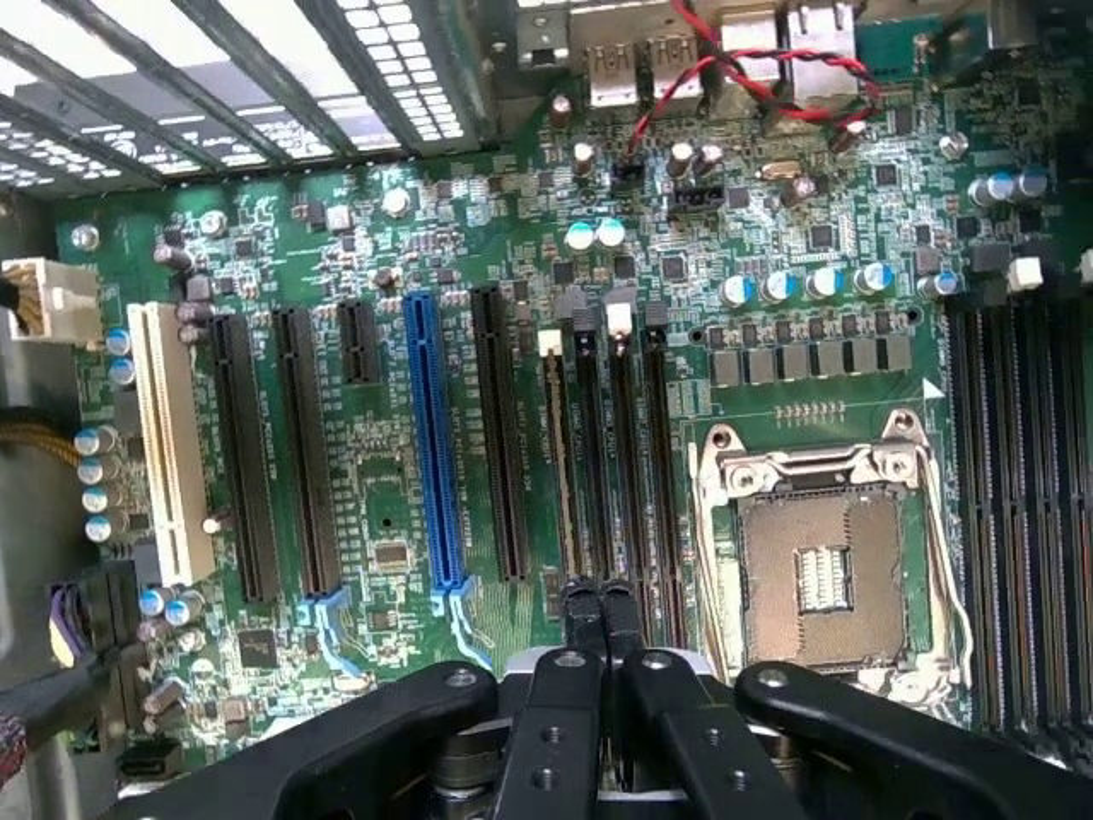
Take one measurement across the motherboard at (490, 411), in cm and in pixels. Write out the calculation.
Actual span ≈ 26.9 cm
Endpoints: (88, 433), (952, 386)
Apparent span = √((952 - 88)² + (433 - 386)²) = 865 px
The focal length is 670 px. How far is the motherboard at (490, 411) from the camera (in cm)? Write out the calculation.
Depth = focal length × actual span / apparent span = 670 × 26.9 / 865 = 20.8 cm
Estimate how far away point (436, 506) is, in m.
0.204
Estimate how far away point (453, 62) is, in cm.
15.0
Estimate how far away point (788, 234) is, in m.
0.205
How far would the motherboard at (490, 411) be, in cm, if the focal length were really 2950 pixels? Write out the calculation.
Depth = focal length × actual span / apparent span = 2950 × 26.9 / 865 = 91.7 cm
